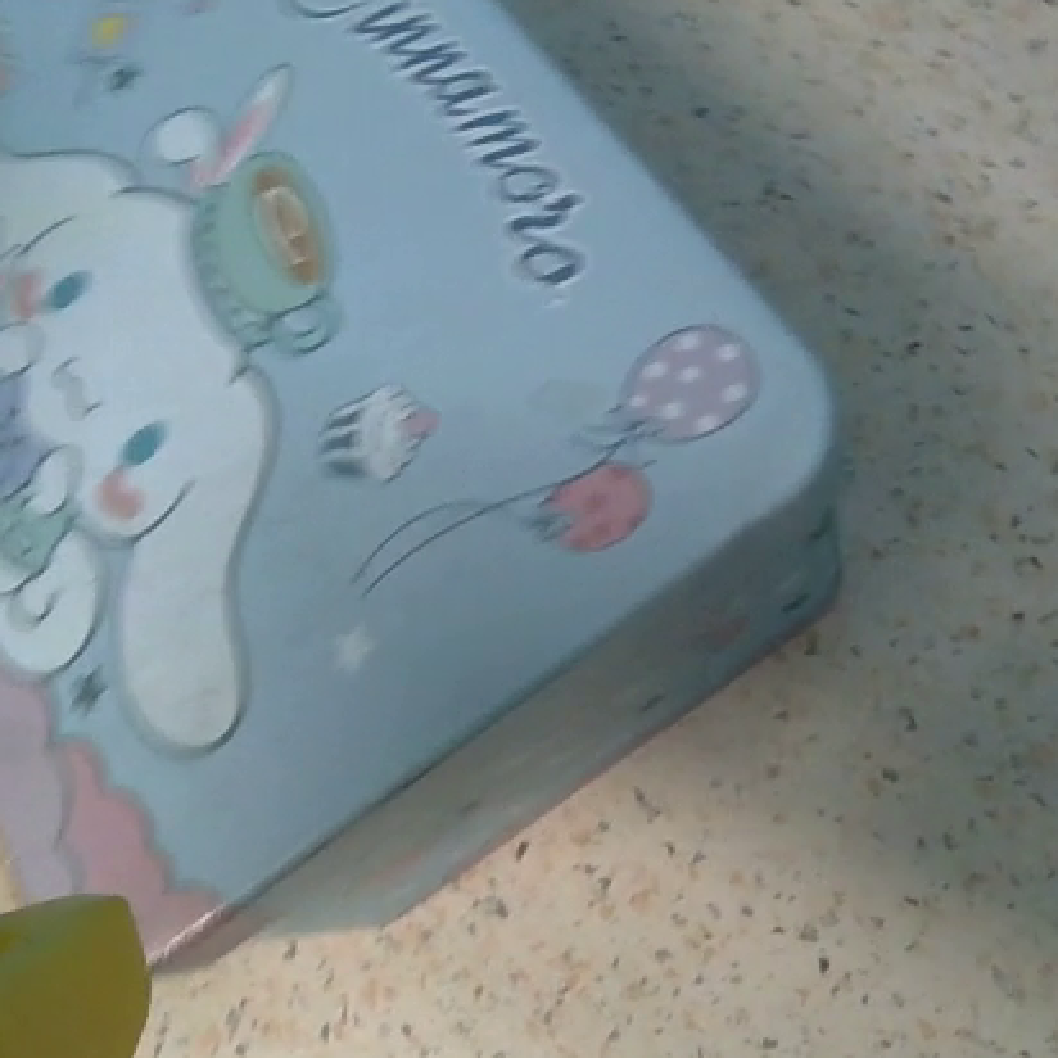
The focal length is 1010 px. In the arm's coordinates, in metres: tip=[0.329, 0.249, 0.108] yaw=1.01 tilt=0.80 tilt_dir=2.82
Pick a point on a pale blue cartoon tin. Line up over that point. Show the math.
Pale blue cartoon tin: at (340, 460)
Spot straight below the gripper: (750, 922)
Offset right in the image ≈ -0.044 m
Offset up in the image ≈ 0.062 m
Image right, in the arm's axes = (cos(yaw), sin(yaw)) = (cos(1.01), sin(1.01)) = (0.532, 0.847)
Image up, in the arm's axes = (-sin(yaw), cos(yaw)) = (-0.847, 0.532)
Move = offset right × image right + offset up × image up = -0.044 × (0.532, 0.847) + 0.062 × (-0.847, 0.532) = (-0.076, -0.004) m
Goal = tip + move = (0.329, 0.249) + (-0.076, -0.004) = (0.253, 0.245) m
Length of the move = √((-0.076)² + (-0.004)²) = 0.076 m
Already lined up (within 0.02 m)? 0.076 ≥ 0.02, so no
